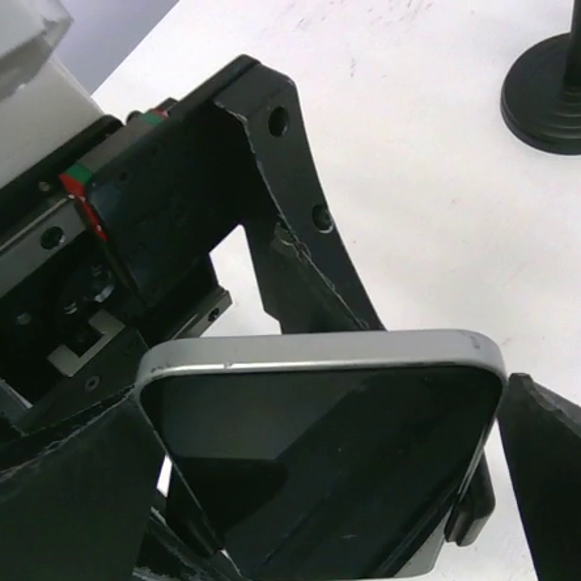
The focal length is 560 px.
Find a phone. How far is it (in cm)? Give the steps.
Position in the image: (322, 428)
Edge pixels: (172, 462), (482, 450)
Size in the image = sqrt((482 - 172)**2 + (462 - 450)**2) = 310 px
Real size ~ 7.8 cm
Depth = focal length * real size / size in the image = 560 * 7.8 / 310 = 14.1 cm
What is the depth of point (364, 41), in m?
0.541
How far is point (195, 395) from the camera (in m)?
0.118
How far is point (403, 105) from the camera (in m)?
0.497
